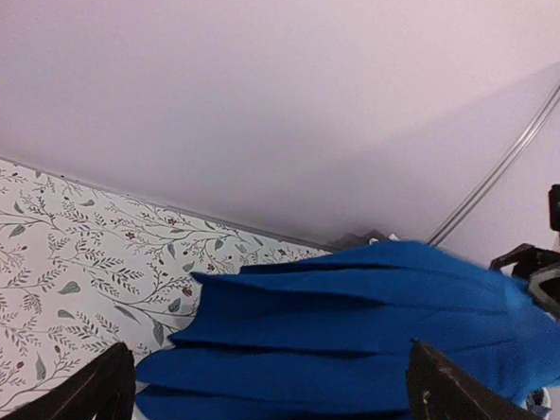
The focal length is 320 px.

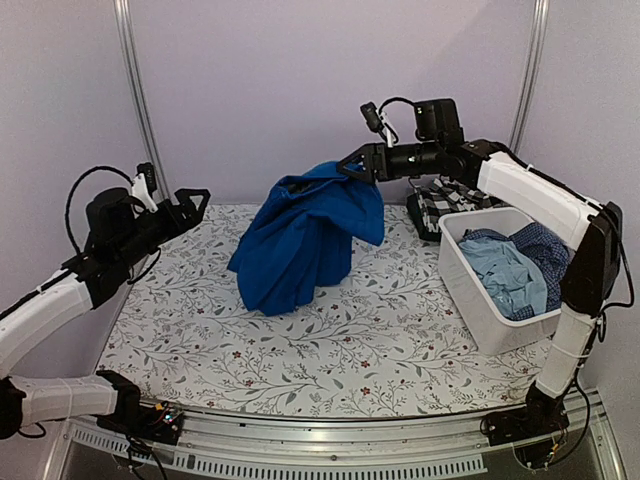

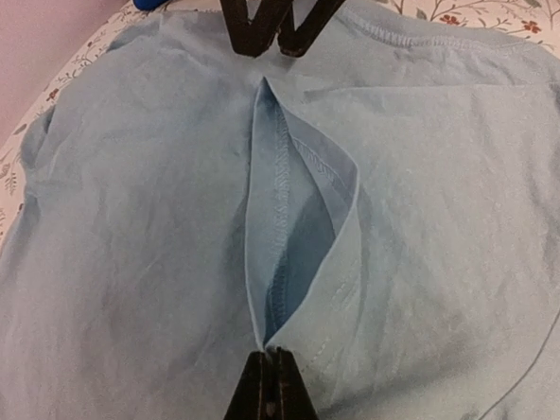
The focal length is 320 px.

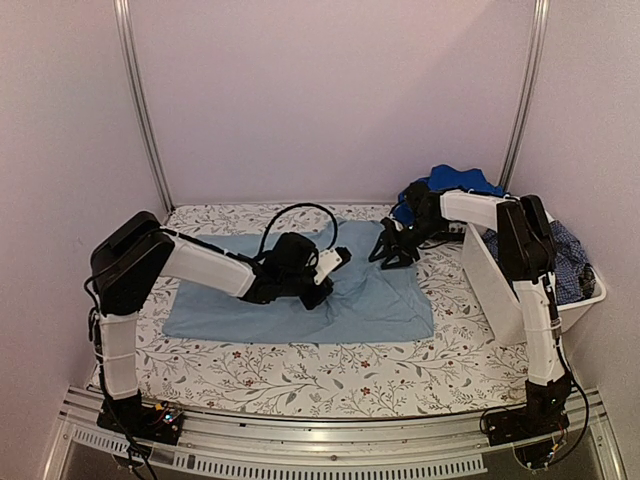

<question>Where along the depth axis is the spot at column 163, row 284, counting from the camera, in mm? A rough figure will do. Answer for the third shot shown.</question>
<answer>163 mm</answer>
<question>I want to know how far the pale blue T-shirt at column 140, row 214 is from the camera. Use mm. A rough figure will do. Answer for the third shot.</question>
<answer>185 mm</answer>
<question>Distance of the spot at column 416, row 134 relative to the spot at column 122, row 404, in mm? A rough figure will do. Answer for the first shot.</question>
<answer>698 mm</answer>
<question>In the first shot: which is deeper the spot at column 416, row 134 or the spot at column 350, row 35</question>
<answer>the spot at column 416, row 134</answer>
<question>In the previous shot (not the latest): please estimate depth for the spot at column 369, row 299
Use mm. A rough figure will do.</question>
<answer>135 mm</answer>
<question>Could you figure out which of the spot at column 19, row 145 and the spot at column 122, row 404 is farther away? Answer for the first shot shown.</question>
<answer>the spot at column 19, row 145</answer>
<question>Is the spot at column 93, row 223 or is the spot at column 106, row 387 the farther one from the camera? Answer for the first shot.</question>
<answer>the spot at column 93, row 223</answer>
